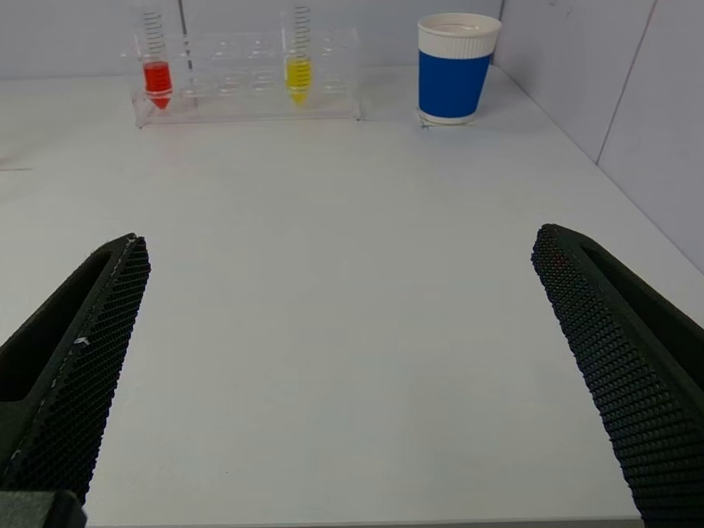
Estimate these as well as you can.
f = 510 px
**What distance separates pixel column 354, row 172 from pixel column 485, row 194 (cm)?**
About 11.1 centimeters.

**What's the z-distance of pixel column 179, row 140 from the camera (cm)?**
About 49.6 centimeters.

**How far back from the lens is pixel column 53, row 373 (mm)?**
About 79 millimeters.

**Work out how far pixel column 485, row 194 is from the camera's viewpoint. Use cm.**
About 42.5 centimeters.

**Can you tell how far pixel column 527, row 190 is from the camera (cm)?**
About 43.3 centimeters.

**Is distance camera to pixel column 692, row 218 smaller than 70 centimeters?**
Yep.

